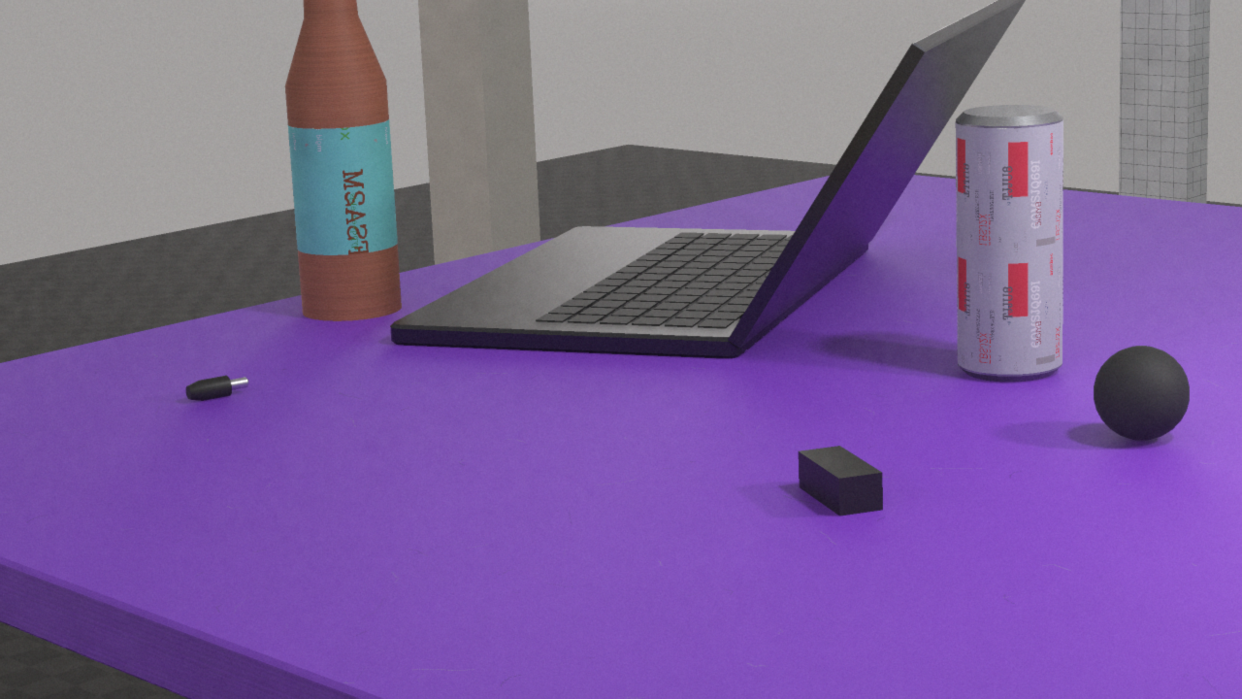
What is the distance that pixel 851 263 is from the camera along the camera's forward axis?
4.708 ft

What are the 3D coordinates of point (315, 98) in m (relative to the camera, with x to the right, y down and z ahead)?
(-0.177, -0.146, 1.309)

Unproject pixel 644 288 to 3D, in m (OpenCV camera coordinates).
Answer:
(0.014, -0.036, 1.329)

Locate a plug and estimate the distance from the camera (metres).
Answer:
(214,387), 1.164 metres

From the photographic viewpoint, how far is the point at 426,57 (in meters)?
2.47

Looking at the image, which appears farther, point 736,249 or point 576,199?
point 576,199

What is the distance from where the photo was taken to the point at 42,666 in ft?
9.84

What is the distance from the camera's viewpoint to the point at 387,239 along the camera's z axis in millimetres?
1342

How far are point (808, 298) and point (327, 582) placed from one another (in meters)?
0.52

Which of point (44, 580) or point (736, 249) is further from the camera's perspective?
point (736, 249)

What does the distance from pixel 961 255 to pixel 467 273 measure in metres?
0.43

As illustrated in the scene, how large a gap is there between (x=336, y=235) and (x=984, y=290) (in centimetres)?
40.6

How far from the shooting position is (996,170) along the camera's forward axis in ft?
3.63

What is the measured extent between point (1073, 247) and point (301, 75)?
20.13 inches

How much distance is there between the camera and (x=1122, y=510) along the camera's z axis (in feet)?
3.03

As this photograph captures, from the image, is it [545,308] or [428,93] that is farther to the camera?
[428,93]

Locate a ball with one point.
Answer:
[1141,392]

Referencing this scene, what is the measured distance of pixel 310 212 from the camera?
132.8 cm

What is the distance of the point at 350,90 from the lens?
1.31 m
